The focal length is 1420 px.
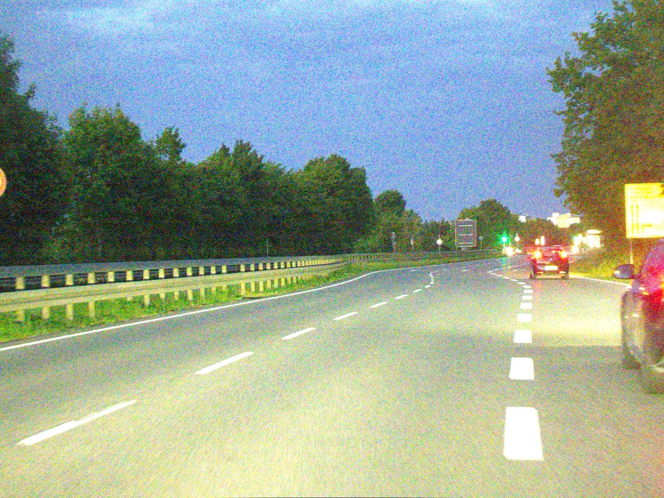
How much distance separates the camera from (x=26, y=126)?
60.0 meters

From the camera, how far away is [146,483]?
8914 millimetres

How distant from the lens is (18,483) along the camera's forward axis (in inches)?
354

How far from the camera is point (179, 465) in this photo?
9604 mm

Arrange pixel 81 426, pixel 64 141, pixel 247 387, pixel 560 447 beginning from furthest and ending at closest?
pixel 64 141 → pixel 247 387 → pixel 81 426 → pixel 560 447

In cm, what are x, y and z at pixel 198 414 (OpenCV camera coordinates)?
(-117, 144, 1244)

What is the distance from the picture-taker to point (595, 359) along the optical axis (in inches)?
729

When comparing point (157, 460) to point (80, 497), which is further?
point (157, 460)

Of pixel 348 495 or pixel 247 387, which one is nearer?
pixel 348 495

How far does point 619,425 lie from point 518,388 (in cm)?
313

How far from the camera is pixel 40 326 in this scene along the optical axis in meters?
23.2

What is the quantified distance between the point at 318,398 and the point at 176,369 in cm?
360

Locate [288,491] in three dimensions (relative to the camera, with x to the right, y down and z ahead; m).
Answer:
(-0.26, 1.47, 8.66)

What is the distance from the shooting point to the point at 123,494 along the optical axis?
341 inches

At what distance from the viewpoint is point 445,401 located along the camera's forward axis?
1357cm

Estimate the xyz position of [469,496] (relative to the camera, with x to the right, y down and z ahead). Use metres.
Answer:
(0.84, 1.49, 8.64)

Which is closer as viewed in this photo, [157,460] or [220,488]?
[220,488]

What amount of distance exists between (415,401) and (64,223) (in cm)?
6204

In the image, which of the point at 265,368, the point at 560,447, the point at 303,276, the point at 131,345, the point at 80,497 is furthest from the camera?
the point at 303,276

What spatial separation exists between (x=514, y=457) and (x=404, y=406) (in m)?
3.18

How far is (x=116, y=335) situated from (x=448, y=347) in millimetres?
5659

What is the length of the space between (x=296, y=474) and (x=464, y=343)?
40.0ft

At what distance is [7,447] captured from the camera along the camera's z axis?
413 inches
